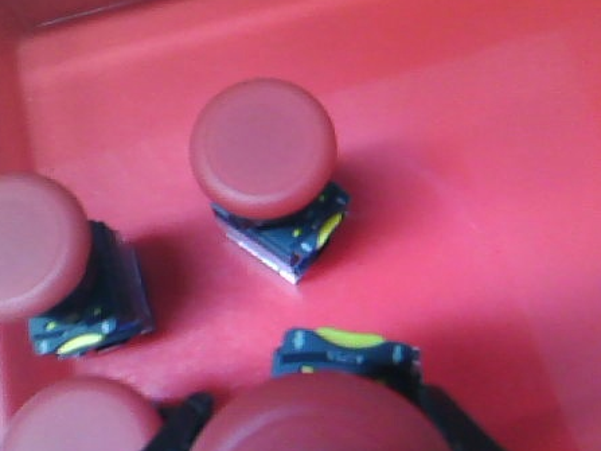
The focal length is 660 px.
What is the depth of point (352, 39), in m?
0.264
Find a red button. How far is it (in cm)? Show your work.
Location: (264, 144)
Endpoints: (190, 149), (335, 149)
Size in the image = 335 - 190 = 145 px
Physical size ≈ 3.8 cm
Distance from the camera = focal length · physical size / size in the image = 660 · 3.8 / 145 = 17.3 cm
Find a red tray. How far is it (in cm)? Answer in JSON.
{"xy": [535, 108], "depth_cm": 25.4}
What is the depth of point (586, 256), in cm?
23.8
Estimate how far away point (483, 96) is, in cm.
25.6
